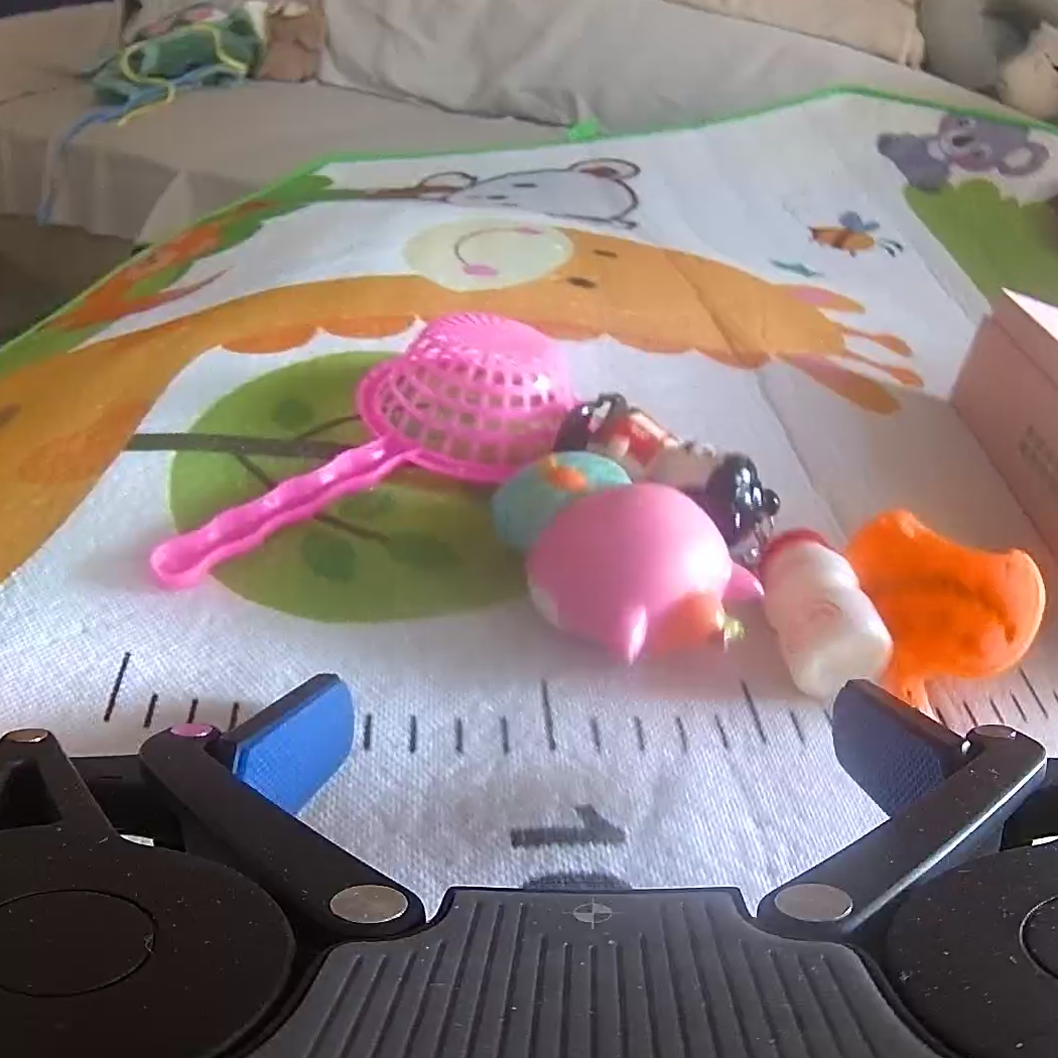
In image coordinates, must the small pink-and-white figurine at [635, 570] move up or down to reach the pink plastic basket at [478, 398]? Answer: up
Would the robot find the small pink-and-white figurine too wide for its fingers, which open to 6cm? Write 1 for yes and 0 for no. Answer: 0
